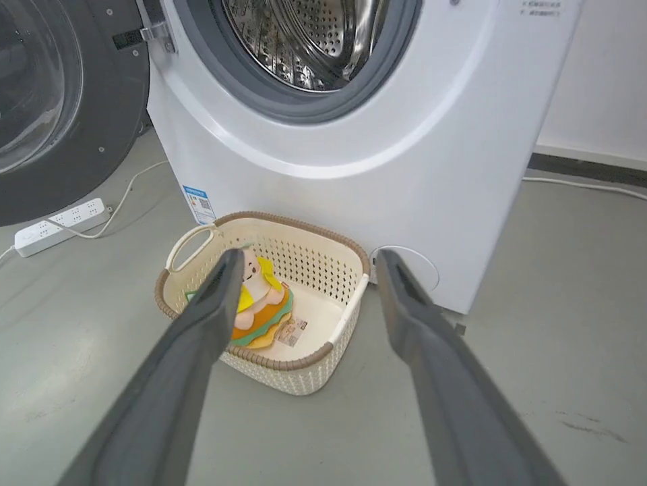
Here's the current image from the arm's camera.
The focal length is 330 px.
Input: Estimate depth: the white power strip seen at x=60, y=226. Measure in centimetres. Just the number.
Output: 83.8
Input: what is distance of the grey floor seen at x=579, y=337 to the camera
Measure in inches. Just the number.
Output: 21.8
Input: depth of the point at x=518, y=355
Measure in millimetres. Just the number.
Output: 541
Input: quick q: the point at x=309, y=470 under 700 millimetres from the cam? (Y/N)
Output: Y.
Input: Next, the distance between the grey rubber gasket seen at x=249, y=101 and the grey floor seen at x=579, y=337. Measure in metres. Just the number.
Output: 0.647
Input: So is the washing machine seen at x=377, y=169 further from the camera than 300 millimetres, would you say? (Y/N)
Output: Y.
